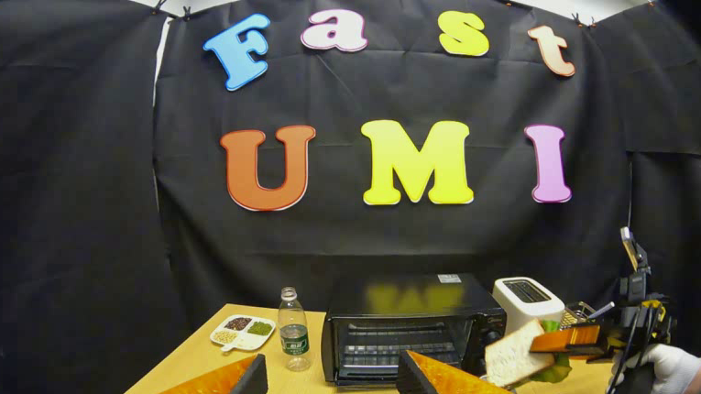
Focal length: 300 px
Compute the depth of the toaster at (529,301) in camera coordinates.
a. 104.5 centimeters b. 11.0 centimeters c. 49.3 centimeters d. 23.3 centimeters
c
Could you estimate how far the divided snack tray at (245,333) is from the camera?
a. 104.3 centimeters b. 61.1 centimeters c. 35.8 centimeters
b
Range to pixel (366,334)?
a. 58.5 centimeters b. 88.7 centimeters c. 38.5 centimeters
a
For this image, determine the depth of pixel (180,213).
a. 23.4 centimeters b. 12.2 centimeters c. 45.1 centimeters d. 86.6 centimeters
d
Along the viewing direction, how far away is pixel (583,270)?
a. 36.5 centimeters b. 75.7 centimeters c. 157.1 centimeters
b
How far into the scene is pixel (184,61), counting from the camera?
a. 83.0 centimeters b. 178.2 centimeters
a
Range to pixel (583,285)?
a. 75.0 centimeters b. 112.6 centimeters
a
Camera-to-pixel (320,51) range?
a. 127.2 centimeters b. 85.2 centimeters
b
